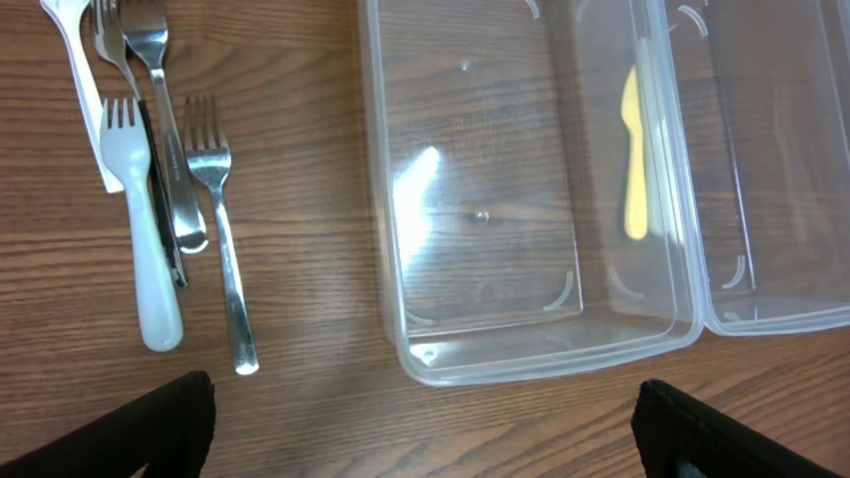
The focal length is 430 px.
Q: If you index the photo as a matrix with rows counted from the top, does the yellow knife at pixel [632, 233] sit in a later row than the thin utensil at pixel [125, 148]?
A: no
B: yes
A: B: yes
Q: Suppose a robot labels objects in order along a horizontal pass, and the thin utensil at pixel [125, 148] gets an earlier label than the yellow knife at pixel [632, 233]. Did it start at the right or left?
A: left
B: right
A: A: left
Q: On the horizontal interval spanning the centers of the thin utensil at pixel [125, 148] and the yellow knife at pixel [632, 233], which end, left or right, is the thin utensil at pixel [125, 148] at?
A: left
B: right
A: A: left
